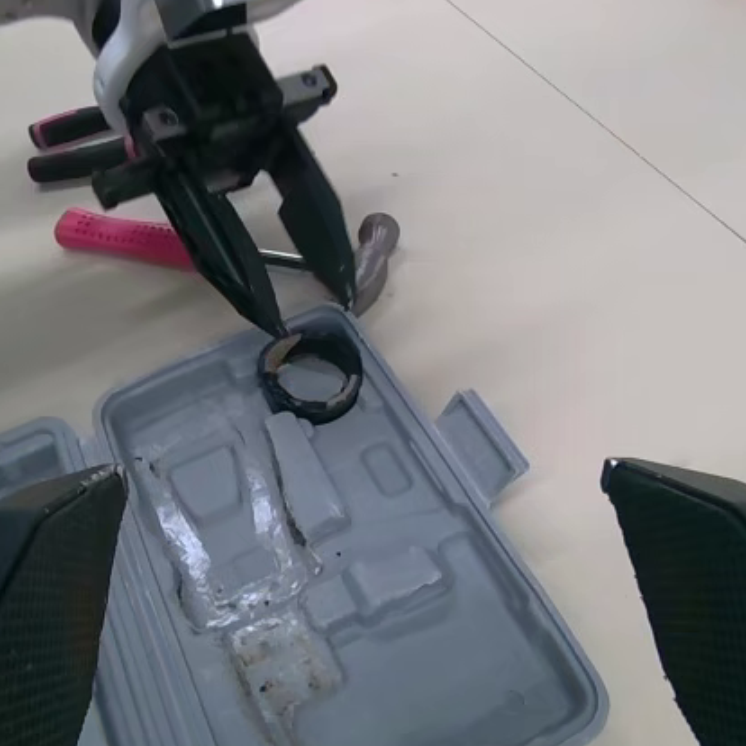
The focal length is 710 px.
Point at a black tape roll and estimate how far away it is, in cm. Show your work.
Position in the image: (319, 343)
Opposite edges: (262, 389), (362, 364)
Size in the image = √((362 - 262)² + (389 - 364)²) = 103 px
Actual size ≈ 4.4 cm
Distance = focal length × actual size / size in the image = 710 × 4.4 / 103 = 30.3 cm
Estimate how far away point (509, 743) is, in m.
0.219
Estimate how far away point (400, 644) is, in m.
0.240
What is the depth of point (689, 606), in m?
0.080
